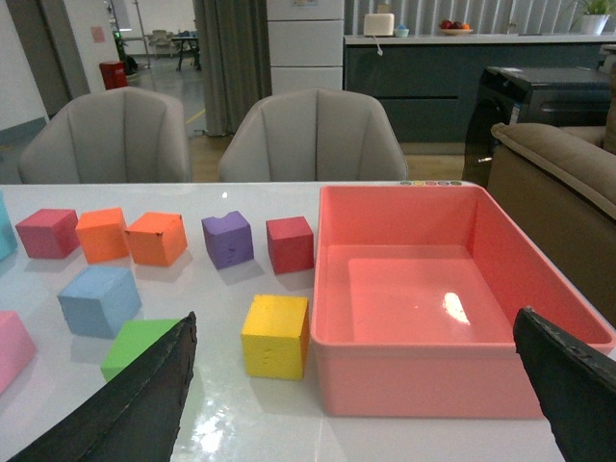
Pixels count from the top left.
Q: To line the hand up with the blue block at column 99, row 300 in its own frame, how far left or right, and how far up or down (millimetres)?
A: 242 mm left; 206 mm down
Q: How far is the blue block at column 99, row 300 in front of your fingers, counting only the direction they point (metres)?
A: About 0.255 m
